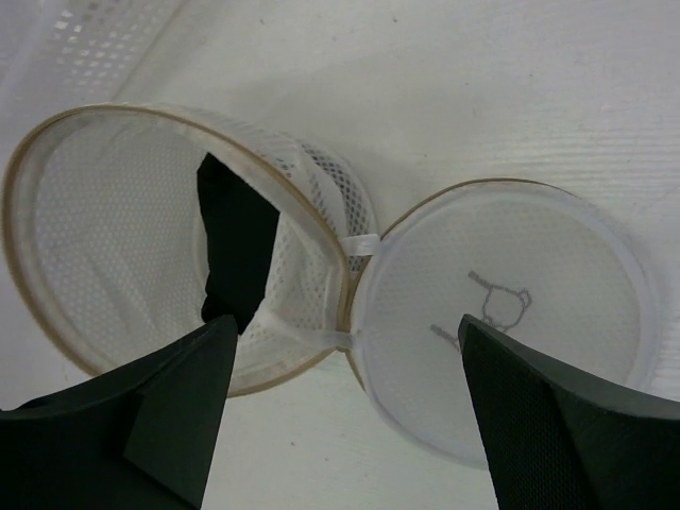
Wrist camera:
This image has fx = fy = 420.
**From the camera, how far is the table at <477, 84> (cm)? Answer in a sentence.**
From the viewpoint of this photo, the table at <477, 84> is 24.2 centimeters away.

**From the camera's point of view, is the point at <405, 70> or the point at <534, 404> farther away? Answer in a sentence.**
From the camera's viewpoint, the farther of the point at <534, 404> and the point at <405, 70> is the point at <405, 70>.

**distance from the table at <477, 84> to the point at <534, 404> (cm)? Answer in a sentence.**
From the table at <477, 84> to the point at <534, 404> it is 20.8 centimeters.

